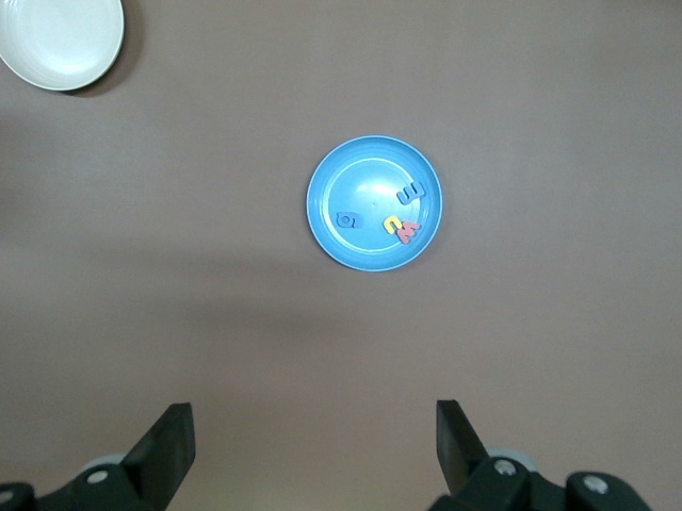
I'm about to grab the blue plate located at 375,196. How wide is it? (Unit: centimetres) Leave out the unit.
19.7

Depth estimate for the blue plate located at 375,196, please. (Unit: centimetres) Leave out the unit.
61.8

